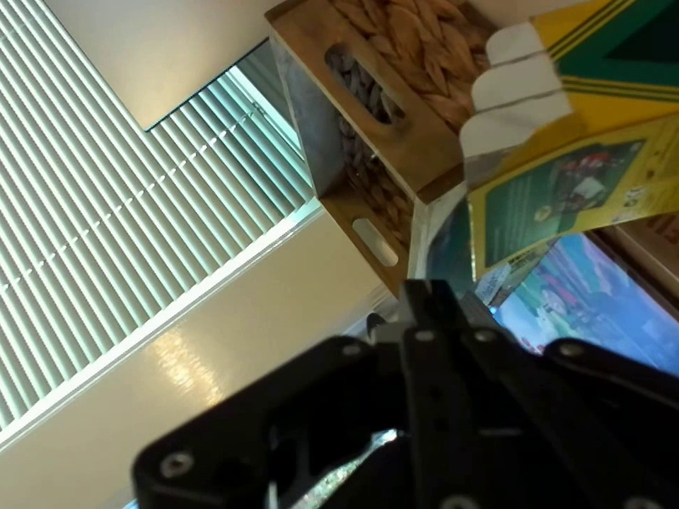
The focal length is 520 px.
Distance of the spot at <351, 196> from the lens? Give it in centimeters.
64.1
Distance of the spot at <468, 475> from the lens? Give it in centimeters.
7.4
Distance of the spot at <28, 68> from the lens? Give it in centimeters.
86.2
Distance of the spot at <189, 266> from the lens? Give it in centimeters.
71.7
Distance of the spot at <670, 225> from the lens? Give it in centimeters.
29.7
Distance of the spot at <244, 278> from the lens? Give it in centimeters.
68.6
